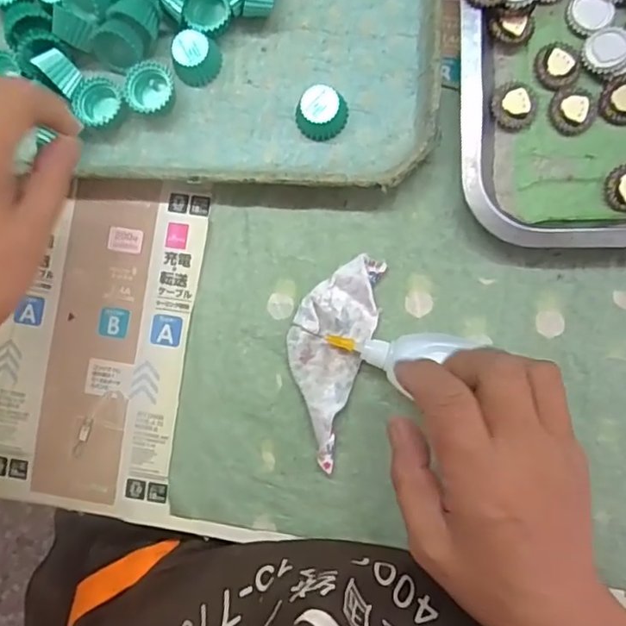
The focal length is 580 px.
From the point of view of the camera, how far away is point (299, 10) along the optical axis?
0.37 meters

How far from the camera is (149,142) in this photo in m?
0.38

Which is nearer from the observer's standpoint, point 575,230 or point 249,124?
point 575,230

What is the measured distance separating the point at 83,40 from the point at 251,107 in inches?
4.61

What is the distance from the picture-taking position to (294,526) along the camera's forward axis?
14.44 inches

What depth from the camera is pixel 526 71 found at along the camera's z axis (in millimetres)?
360

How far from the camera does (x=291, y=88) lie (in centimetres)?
37.0

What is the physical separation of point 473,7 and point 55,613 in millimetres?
504

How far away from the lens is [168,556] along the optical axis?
384 millimetres

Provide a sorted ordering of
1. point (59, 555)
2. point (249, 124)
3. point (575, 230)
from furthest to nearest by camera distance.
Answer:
point (59, 555) → point (249, 124) → point (575, 230)

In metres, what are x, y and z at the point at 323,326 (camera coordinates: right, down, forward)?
(0.007, 0.008, 0.360)

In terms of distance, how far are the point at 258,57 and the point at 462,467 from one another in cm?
28.3

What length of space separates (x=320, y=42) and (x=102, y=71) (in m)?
0.14

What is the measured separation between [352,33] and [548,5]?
0.404ft

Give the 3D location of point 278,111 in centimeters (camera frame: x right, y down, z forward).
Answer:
(-2.2, -13.0, 37.1)

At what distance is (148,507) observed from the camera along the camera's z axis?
37.6 cm

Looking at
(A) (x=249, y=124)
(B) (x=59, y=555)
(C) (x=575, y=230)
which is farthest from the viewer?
(B) (x=59, y=555)

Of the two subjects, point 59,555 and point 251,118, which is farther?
point 59,555

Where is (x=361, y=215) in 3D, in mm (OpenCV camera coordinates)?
(31, -62, 369)

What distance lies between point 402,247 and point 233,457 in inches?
6.80

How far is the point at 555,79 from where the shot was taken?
35.4 cm

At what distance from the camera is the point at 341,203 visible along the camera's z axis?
0.37m
